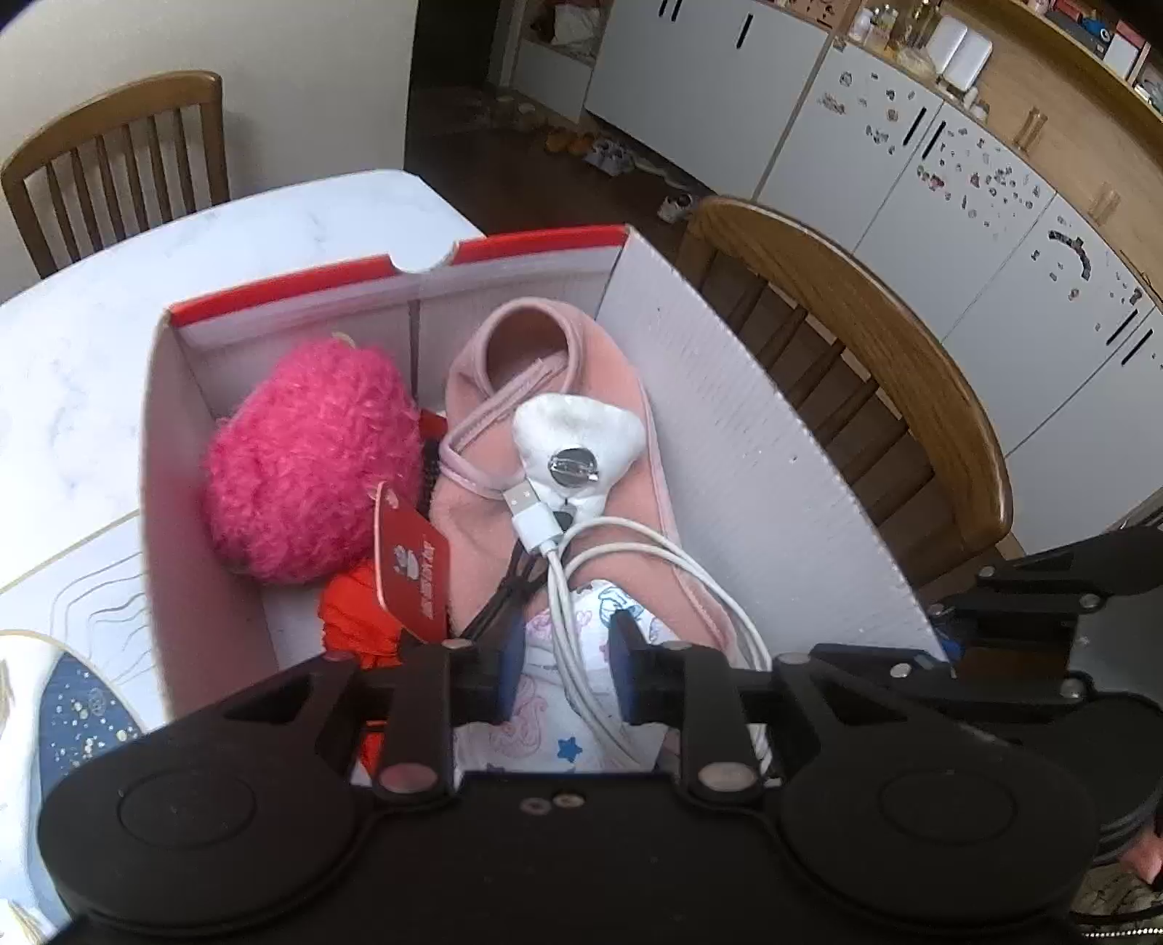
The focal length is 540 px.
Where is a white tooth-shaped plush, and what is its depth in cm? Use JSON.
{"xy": [551, 424], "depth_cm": 20.3}
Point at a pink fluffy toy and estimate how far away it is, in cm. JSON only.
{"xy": [296, 464], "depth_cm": 15.3}
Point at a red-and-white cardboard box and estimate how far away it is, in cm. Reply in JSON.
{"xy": [769, 516], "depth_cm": 20.8}
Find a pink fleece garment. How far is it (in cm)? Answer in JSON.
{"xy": [535, 346], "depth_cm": 24.2}
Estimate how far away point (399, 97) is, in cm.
89.1
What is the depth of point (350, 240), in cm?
34.3
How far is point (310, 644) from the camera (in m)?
0.202
